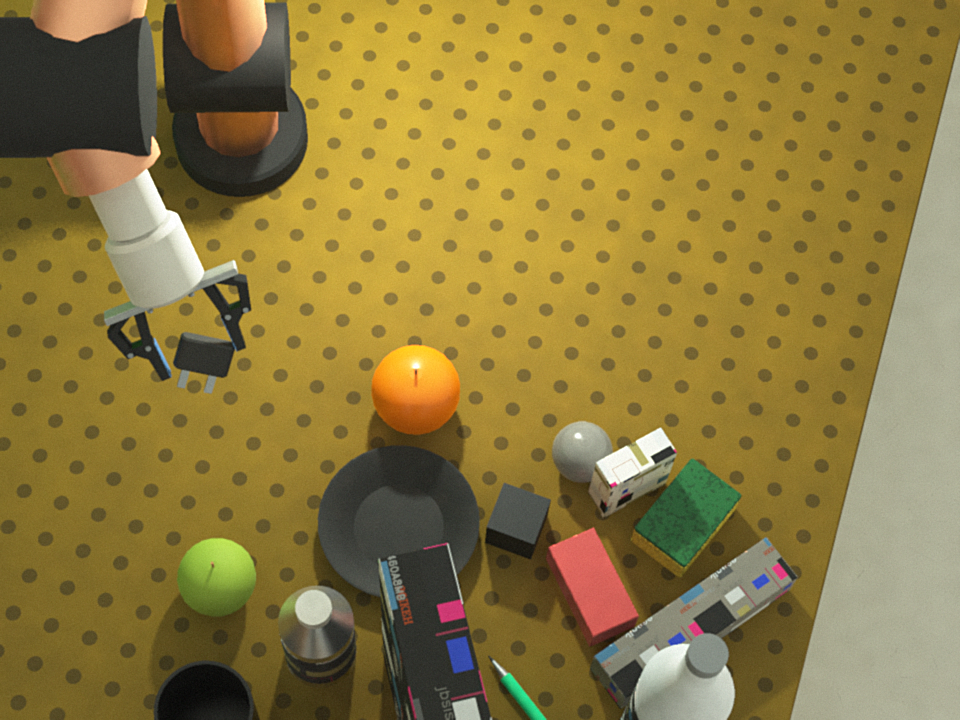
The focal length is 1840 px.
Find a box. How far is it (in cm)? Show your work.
Position in the image: (696, 616)
Edge pixels: (603, 685), (782, 559)
Size in the image = √((782 - 603)² + (685 - 559)²) = 219 px
Physical size ≈ 20.0 cm
Depth = focal length · physical size / size in the image = 1840 · 20.0 / 219 = 168.0 cm
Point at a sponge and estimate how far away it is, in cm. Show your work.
Position in the image: (685, 517)
Edge pixels: (653, 557), (718, 477)
Size in the image = √((718 - 653)² + (557 - 477)²) = 103 px
Physical size ≈ 9.6 cm
Depth = focal length · physical size / size in the image = 1840 · 9.6 / 103 = 171.5 cm
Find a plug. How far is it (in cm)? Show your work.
Position in the image: (203, 358)
Edge pixels: (174, 357), (228, 369)
Size in the image = √((228 - 174)² + (369 - 357)²) = 55 px
Physical size ≈ 4.4 cm
Depth = focal length · physical size / size in the image = 1840 · 4.4 / 55 = 147.2 cm
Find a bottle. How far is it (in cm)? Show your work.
Position in the image: (318, 636)
Edge pixels: (282, 643), (354, 629)
Size in the image = √((354 - 282)² + (643 - 629)²) = 73 px
Physical size ≈ 6.1 cm
Depth = focal length · physical size / size in the image = 1840 · 6.1 / 73 = 153.8 cm
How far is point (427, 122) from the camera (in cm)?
188.9
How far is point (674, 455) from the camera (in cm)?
166.5
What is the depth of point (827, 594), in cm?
244.0
